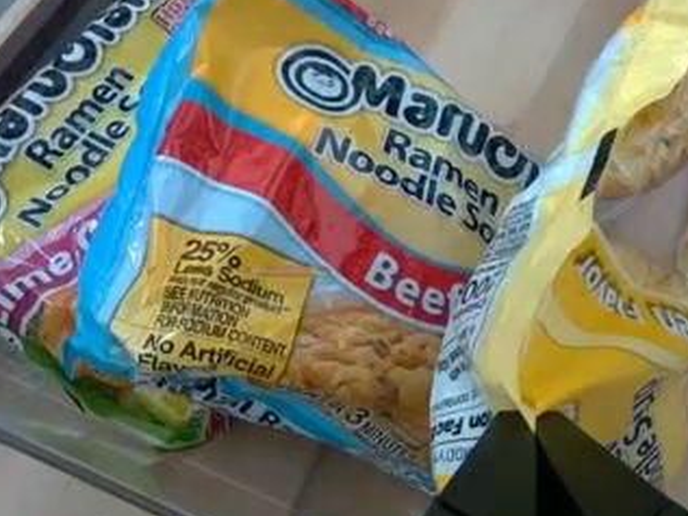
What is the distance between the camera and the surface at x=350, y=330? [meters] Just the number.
0.164

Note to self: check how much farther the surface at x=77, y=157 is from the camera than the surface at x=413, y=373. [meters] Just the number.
0.046

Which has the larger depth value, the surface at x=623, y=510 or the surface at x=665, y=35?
surface at x=665, y=35

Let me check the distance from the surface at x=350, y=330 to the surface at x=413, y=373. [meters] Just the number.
0.018

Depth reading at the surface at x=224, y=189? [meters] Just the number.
0.170

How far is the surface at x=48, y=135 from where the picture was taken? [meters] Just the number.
0.213

